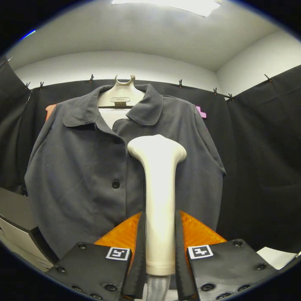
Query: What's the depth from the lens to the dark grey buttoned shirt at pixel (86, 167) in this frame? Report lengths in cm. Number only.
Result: 24.6
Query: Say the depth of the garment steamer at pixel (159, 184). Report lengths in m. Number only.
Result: 0.146
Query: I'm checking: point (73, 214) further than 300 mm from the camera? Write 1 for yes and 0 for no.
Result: 0
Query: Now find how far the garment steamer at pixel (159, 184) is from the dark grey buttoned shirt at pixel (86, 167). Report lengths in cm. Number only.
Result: 16.9
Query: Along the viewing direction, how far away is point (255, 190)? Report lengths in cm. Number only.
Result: 86.3
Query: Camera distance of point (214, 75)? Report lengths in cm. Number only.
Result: 219.3
